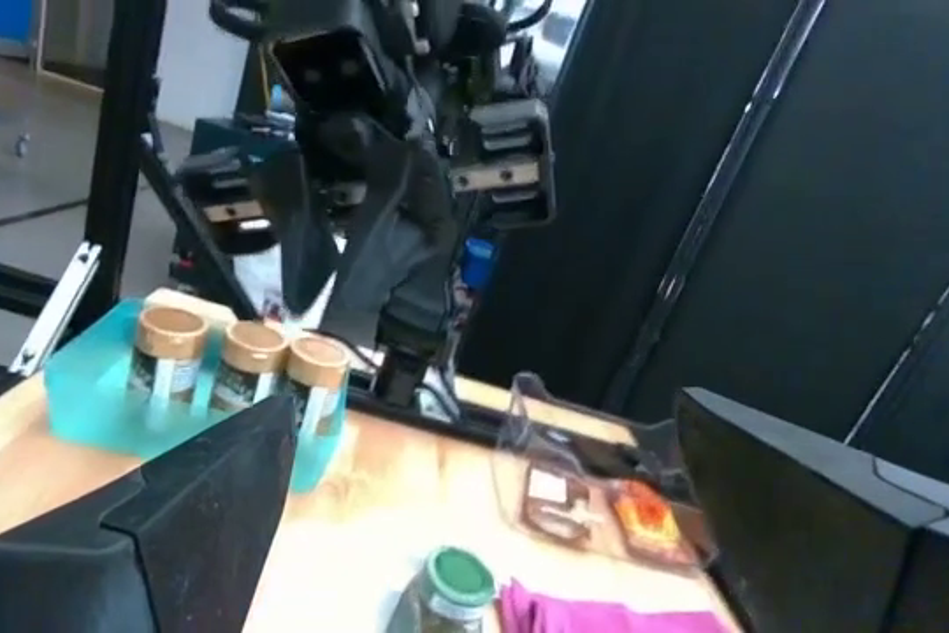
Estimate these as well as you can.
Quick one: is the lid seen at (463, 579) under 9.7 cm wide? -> Yes.
